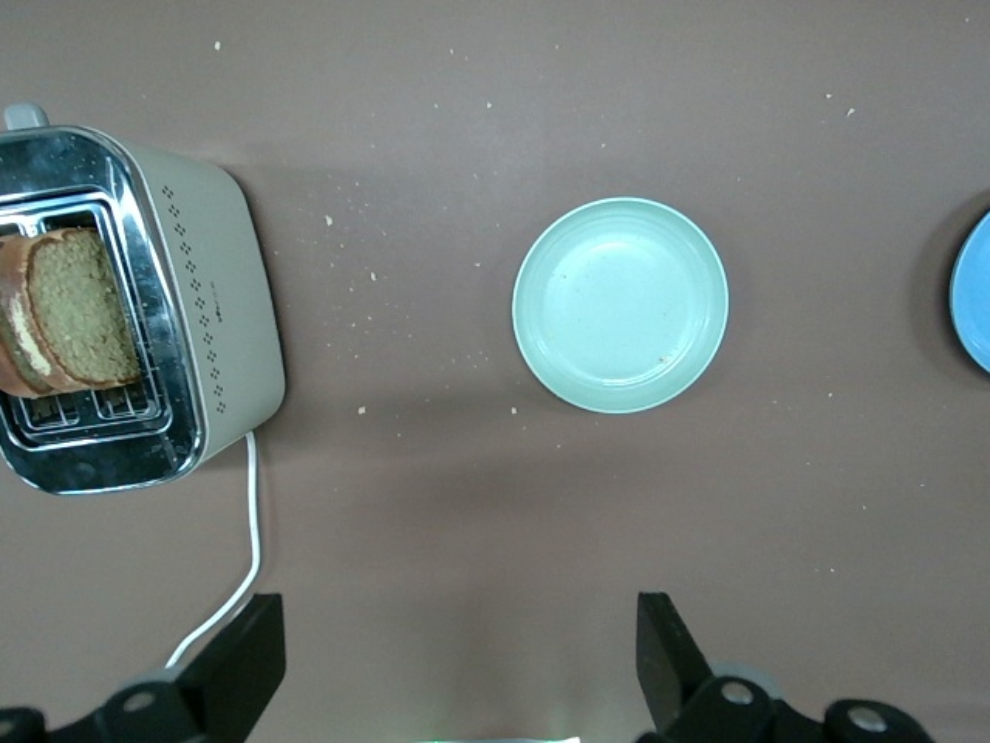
In comparison to the slice, how is the blue plate at [621, 301] placed relative to the camera: closer or farther? Answer: Farther.
Does the blue plate at [621, 301] span more than 10 inches in width? Reply YES or NO. Answer: NO.
Assuming the slice stays put, should the toaster be carried down or up in the picture to reach it? Answer: Down.
I need the blue plate at [621, 301] at the slice. Do I move it left or right in the picture? Answer: Left.
Pick the blue plate at [621, 301] as your reference: is the toaster to the left or to the right in the frame? Answer: Left.
